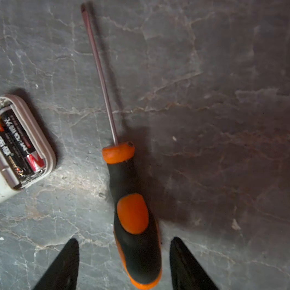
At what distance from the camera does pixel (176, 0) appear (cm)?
~9.9 cm.

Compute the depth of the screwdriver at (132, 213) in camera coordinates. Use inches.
~3.9 in.

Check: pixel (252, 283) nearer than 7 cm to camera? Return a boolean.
False

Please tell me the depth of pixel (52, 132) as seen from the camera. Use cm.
~11.6 cm.

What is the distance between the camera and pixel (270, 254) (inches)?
~4.8 in.

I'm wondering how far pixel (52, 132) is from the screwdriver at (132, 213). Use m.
~0.071 m.

